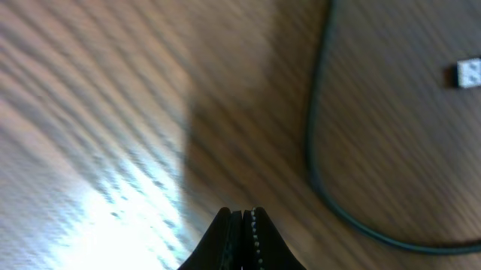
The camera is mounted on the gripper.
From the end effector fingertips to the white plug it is 13.6 cm.
